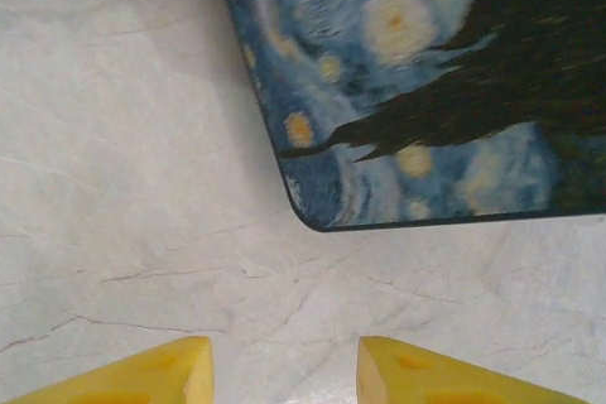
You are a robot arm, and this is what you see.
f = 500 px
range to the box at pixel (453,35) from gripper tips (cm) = 9
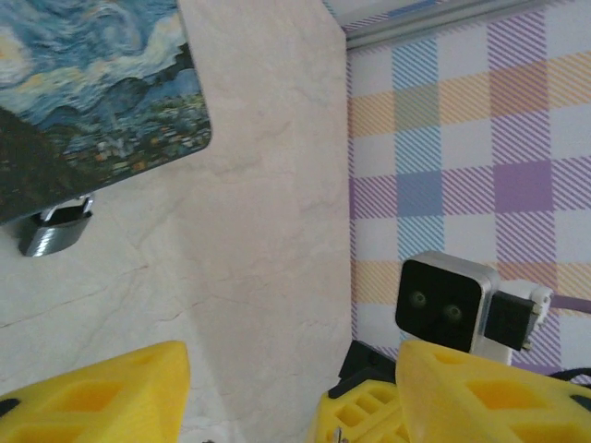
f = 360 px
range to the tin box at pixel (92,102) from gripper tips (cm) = 15
